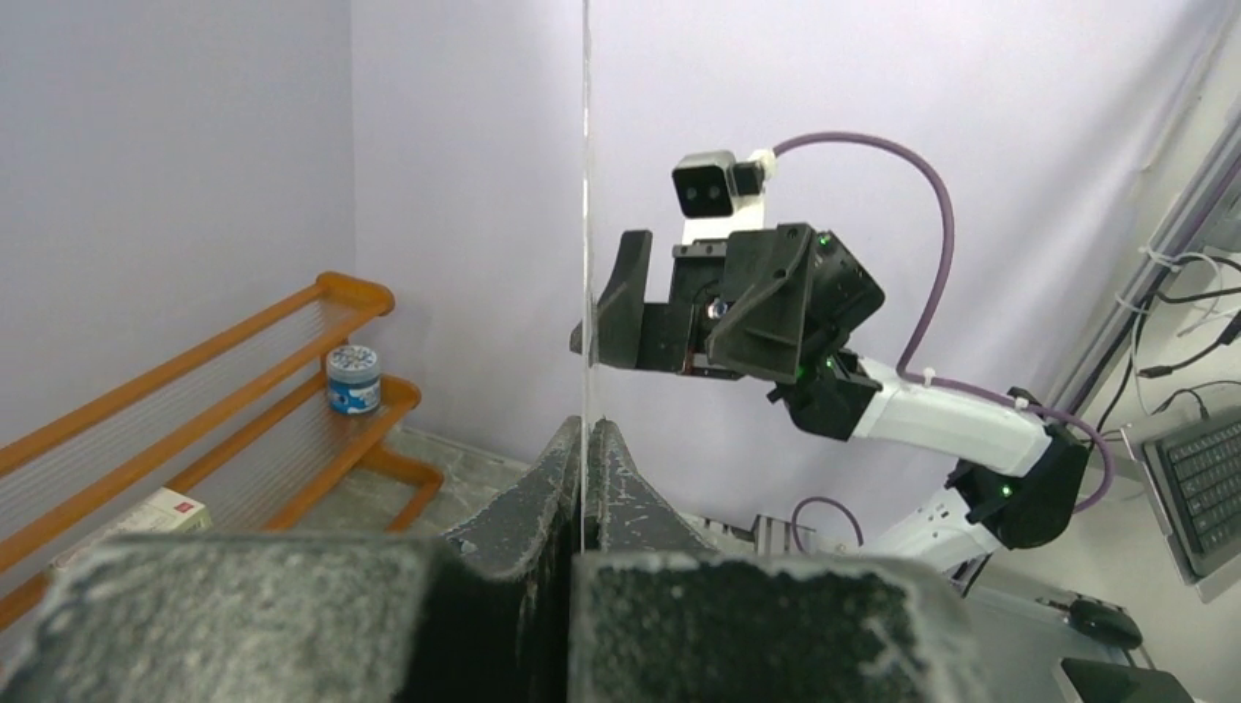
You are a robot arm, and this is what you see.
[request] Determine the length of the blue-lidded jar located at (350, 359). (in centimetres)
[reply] Roughly 8.7 cm.
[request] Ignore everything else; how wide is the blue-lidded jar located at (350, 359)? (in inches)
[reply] It measures about 2.4 in.
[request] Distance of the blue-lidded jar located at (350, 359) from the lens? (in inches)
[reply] Around 31.8 in.
